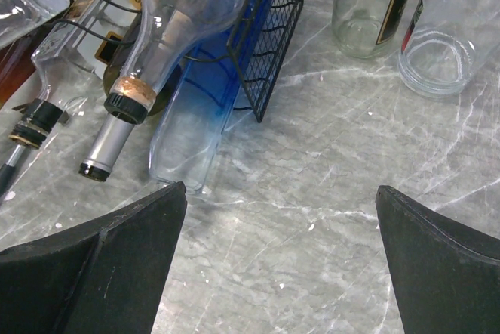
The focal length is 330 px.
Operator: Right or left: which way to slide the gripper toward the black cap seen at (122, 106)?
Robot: left
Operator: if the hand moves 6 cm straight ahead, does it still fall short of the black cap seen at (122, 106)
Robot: yes
